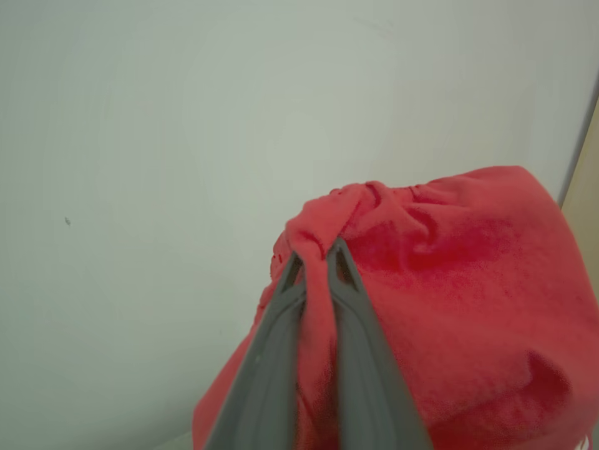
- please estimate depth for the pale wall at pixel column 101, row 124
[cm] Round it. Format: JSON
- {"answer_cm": 34}
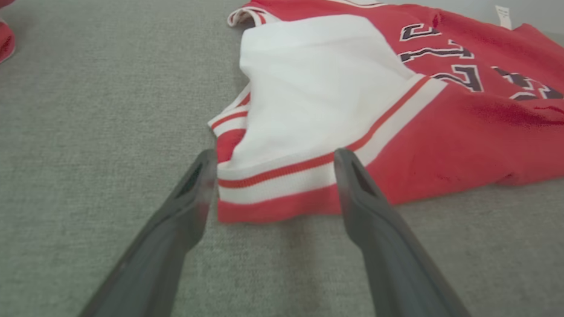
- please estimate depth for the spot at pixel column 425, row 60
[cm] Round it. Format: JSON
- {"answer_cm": 23}
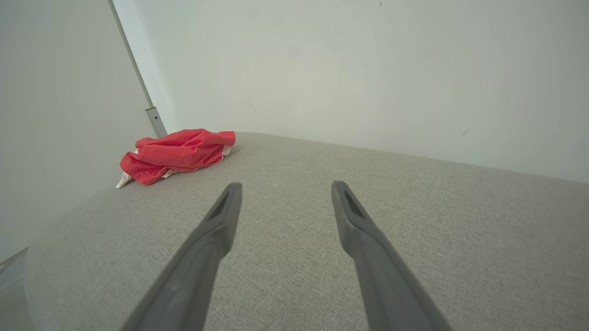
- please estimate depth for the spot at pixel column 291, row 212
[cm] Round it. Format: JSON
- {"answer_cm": 27}
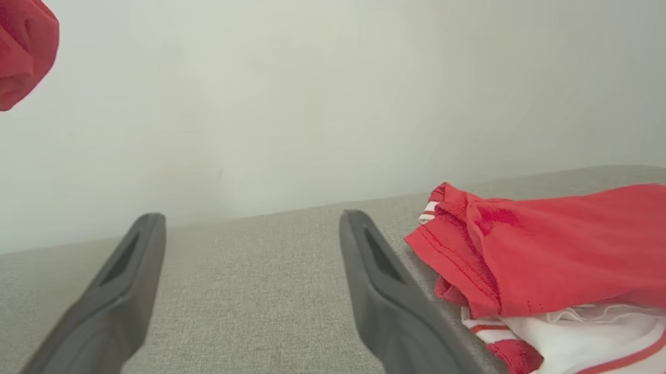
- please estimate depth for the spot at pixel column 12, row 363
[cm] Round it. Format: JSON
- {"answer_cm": 26}
